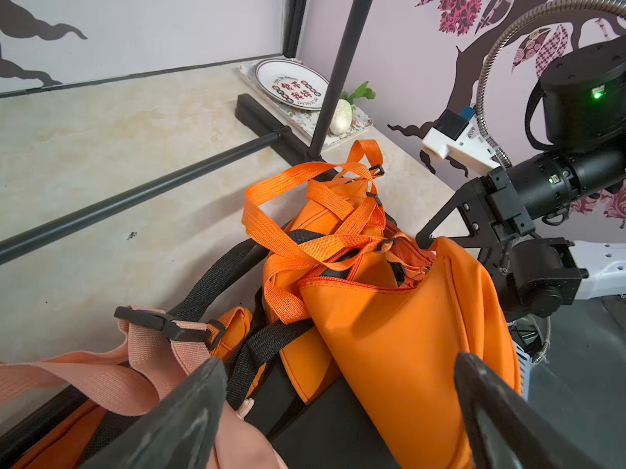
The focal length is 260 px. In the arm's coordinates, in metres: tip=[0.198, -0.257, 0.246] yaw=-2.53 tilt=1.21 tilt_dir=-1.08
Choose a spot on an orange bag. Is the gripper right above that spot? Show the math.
Orange bag: pixel (395, 333)
Spot straight below the gripper: (270, 429)
Error right in the image ≈ 0.074 m
Error up in the image ≈ 0.050 m
Image right, in the arm's axes = (cos(yaw), sin(yaw)) = (cos(-2.53), sin(-2.53)) = (-0.819, -0.574)
Image up, in the arm's axes = (-sin(yaw), cos(yaw)) = (0.574, -0.819)
Move = error right × image right + error up × image up = 0.074 × (-0.819, -0.574) + 0.050 × (0.574, -0.819) = (-0.032, -0.083) m
New position = tip + move = (0.198, -0.257) + (-0.032, -0.083) = (0.166, -0.340) m
Distance to move = √((-0.032)² + (-0.083)²) = 0.089 m
Lined up (within 0.02 m)? 0.089 ≥ 0.02, so no
